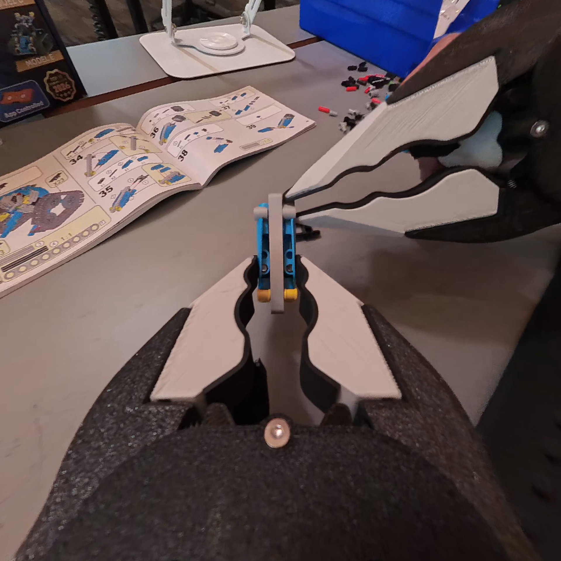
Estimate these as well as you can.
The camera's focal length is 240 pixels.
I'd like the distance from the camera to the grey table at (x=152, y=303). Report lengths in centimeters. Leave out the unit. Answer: 17.8
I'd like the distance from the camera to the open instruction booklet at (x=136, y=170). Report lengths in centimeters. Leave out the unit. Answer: 22.2
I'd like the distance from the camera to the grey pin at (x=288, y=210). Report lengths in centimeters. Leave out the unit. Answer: 13.8
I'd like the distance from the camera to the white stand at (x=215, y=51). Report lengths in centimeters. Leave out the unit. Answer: 37.8
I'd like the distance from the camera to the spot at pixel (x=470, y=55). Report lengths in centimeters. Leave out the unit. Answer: 9.5
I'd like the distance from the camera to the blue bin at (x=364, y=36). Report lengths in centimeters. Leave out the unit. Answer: 40.4
